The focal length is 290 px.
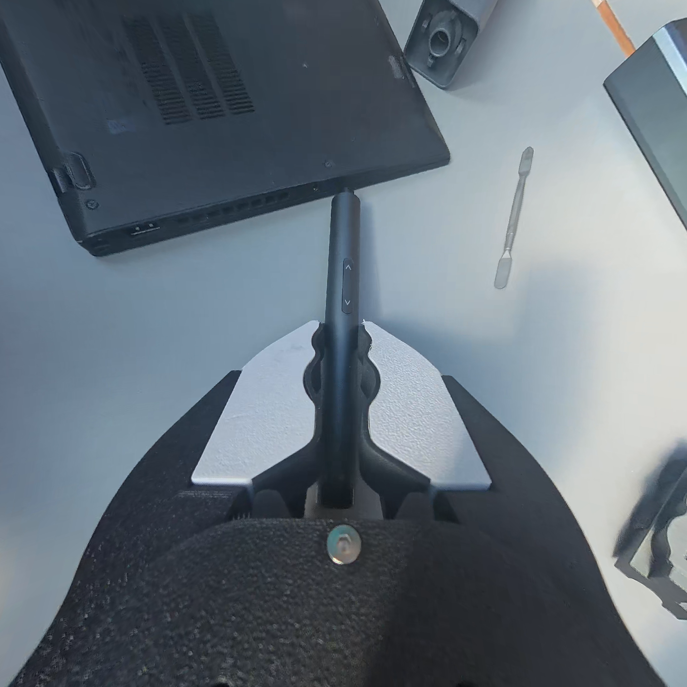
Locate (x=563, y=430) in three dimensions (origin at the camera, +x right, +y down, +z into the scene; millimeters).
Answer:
(141, 56, 186)

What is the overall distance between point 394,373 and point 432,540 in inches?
2.00

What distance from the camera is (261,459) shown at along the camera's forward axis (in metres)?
0.067

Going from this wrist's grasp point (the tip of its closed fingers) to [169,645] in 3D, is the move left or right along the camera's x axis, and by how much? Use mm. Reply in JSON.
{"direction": "left", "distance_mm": 23}

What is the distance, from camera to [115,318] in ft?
0.446

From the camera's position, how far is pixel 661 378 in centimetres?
21.3

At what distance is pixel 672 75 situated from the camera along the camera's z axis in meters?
0.215

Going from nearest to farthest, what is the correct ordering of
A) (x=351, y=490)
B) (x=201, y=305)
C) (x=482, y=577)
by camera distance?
1. (x=482, y=577)
2. (x=351, y=490)
3. (x=201, y=305)

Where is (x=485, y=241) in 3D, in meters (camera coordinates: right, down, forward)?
(0.096, -0.069, 0.195)

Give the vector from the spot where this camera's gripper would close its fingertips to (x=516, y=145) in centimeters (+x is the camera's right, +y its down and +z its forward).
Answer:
(12.9, -13.9, 7.1)

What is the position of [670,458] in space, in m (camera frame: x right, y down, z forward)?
(0.230, 0.081, 0.203)

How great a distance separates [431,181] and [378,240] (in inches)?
2.38

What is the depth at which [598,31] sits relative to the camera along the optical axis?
0.260m

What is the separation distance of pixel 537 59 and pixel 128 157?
0.313m

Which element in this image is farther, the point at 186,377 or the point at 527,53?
the point at 527,53

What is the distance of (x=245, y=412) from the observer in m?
0.079

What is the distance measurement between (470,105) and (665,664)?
385mm

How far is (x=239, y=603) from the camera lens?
1.69 inches

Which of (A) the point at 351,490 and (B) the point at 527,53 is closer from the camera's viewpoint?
(A) the point at 351,490

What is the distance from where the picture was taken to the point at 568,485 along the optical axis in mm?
180

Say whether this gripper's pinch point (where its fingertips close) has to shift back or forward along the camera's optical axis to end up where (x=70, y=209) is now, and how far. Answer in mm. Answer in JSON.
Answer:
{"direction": "back", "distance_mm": 18}

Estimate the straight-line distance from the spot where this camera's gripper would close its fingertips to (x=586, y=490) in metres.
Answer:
0.188

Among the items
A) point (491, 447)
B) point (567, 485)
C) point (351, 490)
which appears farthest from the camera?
point (567, 485)

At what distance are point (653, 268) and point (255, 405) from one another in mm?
320

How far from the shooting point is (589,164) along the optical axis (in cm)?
23.1

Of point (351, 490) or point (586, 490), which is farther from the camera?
point (586, 490)

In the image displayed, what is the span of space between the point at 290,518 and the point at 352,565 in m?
0.015
